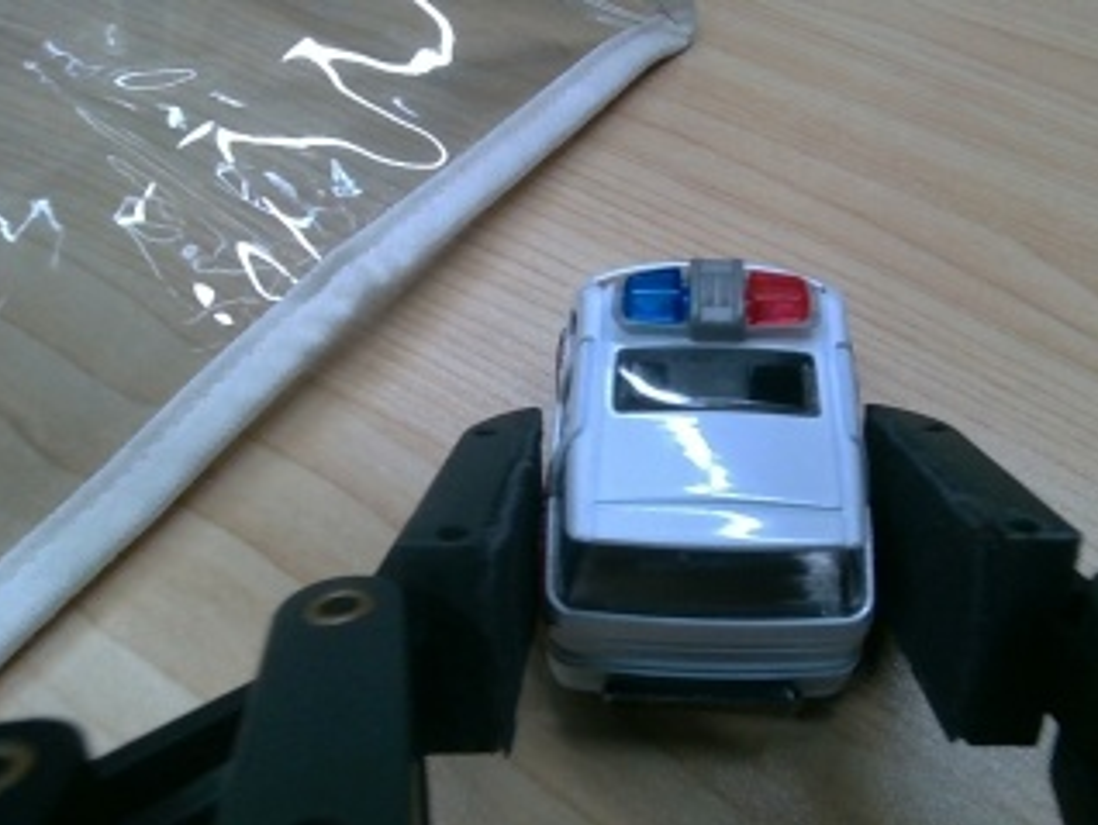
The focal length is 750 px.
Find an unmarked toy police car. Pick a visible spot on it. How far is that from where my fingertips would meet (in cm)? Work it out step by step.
Where the fingertips would meet: pixel (700, 457), depth: about 11.2 cm
Unmarked toy police car: pixel (706, 502), depth: about 7.7 cm
Ahead = object depth - fingertip depth = 7.7 - 11.2 = -3.5 cm
Right of the fingertips: about -0.2 cm
Down from the fingertips: about 0.3 cm
Distance = sqrt(ahead^2 + right^2 + down^2) = sqrt((-3.5)^2 + (-0.2)^2 + 0.3^2) = 3.5 cm
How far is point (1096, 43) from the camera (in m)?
0.17
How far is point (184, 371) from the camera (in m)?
0.13
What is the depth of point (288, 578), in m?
0.11
